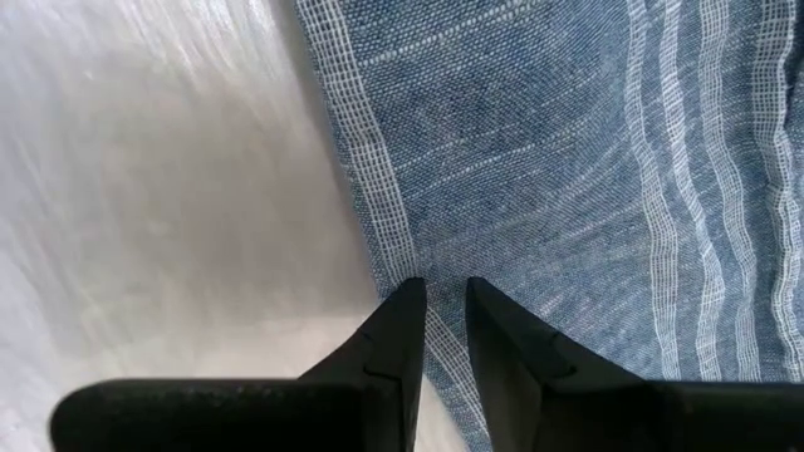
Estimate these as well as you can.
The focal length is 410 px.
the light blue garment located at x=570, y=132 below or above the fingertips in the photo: above
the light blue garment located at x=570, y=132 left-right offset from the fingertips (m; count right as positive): 0.03
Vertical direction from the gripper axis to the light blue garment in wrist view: up
